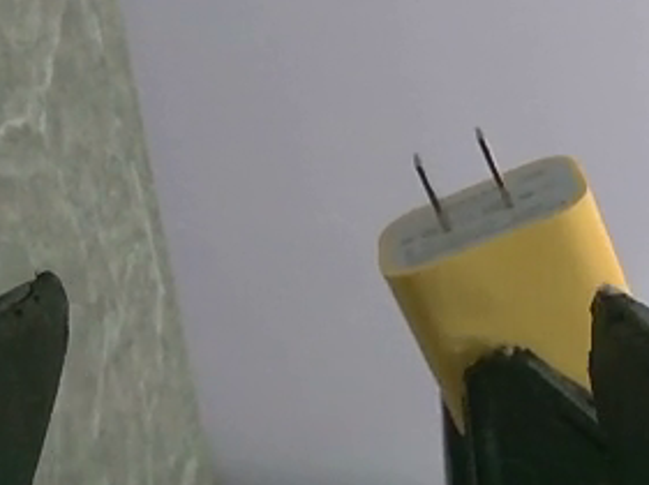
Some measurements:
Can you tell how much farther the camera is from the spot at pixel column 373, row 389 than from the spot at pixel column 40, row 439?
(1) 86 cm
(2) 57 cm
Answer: 2
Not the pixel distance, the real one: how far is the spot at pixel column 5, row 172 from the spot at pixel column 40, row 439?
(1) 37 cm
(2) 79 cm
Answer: 1
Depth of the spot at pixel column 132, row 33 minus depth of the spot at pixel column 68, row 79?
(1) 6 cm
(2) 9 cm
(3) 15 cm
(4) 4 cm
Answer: 3
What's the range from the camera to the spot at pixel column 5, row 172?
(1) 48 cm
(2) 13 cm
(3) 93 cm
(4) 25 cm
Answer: 1
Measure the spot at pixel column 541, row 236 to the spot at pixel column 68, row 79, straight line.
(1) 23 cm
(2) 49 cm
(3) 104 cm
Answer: 2
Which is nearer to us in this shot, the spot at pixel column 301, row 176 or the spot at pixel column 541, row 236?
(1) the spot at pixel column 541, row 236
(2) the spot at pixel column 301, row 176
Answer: 1
